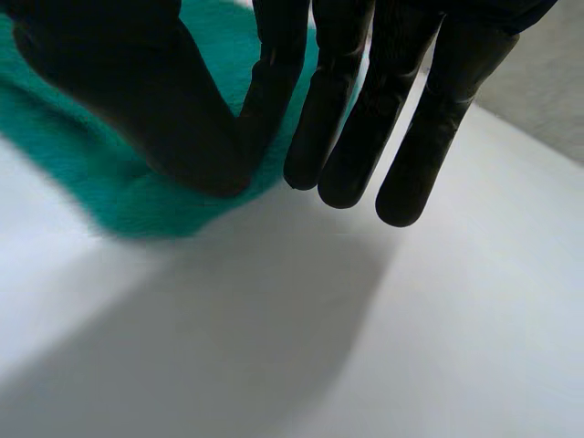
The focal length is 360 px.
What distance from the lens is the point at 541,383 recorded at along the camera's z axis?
0.151 metres

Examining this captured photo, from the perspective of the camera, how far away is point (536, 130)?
1.796 ft

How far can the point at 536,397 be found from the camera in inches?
5.66

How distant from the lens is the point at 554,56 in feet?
1.646

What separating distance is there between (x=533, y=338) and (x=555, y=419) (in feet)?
0.125

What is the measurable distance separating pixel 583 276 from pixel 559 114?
1.351ft

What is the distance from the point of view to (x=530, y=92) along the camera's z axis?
53.2cm

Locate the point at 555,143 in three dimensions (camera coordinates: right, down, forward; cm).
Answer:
(40.5, -11.0, 54.1)

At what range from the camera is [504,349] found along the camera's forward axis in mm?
156

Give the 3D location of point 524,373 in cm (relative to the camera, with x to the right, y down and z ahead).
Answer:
(10.0, 6.7, 15.1)

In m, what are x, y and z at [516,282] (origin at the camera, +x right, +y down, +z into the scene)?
(0.125, 0.036, 0.195)

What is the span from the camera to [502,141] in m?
0.450

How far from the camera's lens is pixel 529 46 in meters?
0.511

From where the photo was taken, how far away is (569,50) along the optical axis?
0.492 m
